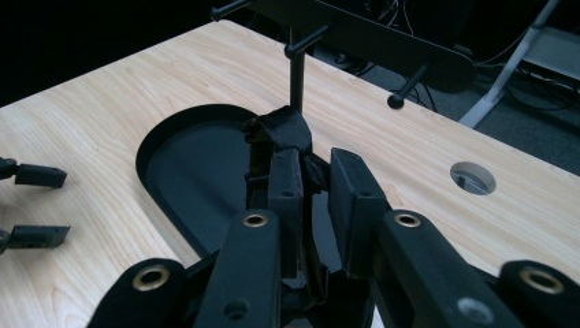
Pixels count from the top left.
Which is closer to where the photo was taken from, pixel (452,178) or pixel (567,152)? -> That would be pixel (452,178).
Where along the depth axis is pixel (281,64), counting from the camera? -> It's 500mm away.
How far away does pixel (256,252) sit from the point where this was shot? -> Roughly 59mm.
